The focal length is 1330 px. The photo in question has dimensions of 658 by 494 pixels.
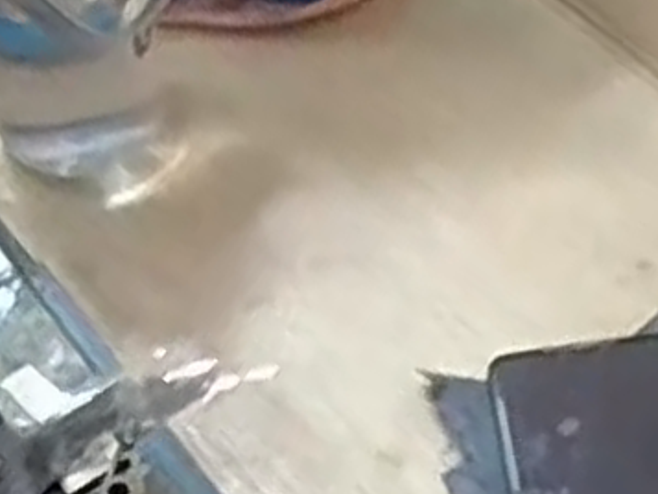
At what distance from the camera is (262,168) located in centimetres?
63.5

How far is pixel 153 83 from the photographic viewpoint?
0.652 m

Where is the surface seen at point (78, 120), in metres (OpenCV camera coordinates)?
(-0.118, -0.059, 0.624)

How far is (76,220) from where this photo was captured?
2.010 ft

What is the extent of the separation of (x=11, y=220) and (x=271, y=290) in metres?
0.123

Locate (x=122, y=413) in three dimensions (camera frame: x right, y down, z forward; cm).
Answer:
(-5.5, 4.4, 35.0)

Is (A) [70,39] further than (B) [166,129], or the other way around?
(B) [166,129]

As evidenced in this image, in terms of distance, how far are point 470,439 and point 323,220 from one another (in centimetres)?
13.1

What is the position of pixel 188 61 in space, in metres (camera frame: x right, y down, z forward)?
(-0.071, -0.093, 0.675)

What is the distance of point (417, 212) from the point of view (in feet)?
1.946

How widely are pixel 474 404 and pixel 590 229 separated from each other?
0.357ft

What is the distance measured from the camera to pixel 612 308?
0.567 metres

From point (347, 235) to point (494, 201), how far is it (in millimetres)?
67

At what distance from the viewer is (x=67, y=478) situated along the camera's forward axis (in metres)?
0.338

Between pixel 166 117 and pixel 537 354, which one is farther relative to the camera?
pixel 166 117

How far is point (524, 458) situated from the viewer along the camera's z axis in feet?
1.687

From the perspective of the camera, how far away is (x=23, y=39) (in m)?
0.550

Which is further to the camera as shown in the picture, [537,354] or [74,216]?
[74,216]

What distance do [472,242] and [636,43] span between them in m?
0.167

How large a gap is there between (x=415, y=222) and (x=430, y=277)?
0.033 metres

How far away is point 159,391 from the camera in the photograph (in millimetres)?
354
